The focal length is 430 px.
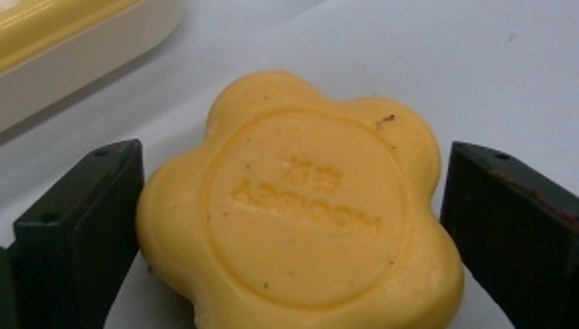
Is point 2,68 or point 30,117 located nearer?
point 2,68

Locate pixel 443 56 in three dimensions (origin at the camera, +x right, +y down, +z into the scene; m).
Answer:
(0.047, -0.033, 0.135)

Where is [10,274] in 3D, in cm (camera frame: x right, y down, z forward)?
(-3.9, 1.6, 5.8)

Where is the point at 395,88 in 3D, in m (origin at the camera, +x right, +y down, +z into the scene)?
(0.031, -0.023, 0.130)

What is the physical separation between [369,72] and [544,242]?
73mm

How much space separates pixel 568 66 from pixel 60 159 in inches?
6.03

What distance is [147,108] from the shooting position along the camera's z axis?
121mm

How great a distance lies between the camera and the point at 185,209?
71mm

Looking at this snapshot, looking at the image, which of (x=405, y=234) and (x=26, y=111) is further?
(x=26, y=111)

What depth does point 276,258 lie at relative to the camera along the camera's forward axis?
0.07m

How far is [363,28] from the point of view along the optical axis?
137mm

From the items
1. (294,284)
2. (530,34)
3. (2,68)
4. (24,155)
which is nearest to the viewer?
(294,284)

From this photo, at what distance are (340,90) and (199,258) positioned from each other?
2.97 inches

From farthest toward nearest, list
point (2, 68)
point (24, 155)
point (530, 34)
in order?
point (530, 34) > point (24, 155) > point (2, 68)

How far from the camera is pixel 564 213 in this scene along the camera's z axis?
0.07m

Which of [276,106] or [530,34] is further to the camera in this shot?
[530,34]

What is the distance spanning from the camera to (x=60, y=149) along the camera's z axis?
0.377 ft

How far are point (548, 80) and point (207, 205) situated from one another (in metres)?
0.12

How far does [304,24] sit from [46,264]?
0.340ft

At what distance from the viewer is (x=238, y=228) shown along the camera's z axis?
0.07 meters

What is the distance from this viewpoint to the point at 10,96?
97mm

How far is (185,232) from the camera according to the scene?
0.07 m

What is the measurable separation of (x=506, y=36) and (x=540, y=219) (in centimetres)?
8.9
